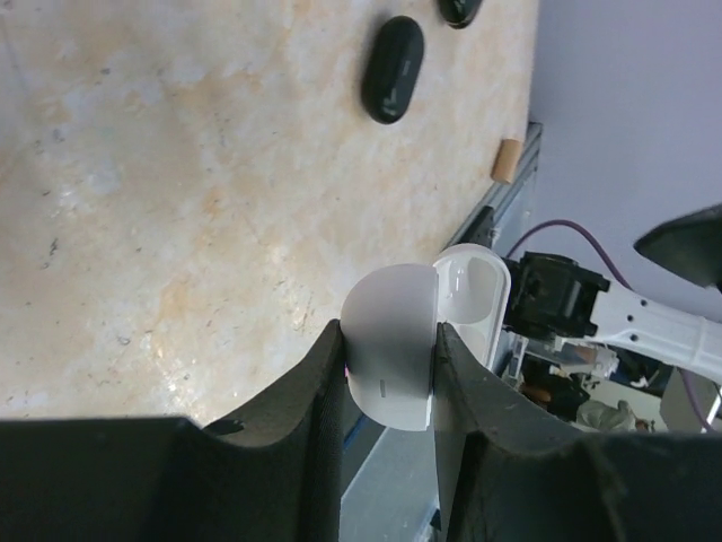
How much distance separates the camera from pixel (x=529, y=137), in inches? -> 27.9 in
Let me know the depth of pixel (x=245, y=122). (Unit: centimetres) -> 23.7 cm
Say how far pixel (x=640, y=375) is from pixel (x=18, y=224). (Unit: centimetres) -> 160.3 cm
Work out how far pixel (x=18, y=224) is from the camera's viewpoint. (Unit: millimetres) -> 168 mm
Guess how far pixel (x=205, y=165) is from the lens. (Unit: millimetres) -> 225 mm
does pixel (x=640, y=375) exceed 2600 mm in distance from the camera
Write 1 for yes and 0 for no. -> 0
